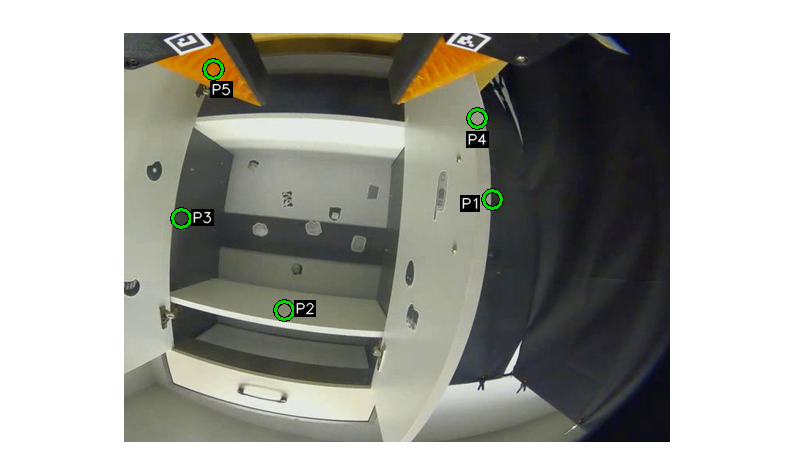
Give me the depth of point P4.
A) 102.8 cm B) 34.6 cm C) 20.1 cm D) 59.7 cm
C)

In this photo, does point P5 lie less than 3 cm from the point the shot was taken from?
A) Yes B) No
B)

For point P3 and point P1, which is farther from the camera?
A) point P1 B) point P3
A)

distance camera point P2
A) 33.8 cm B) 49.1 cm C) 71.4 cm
B)

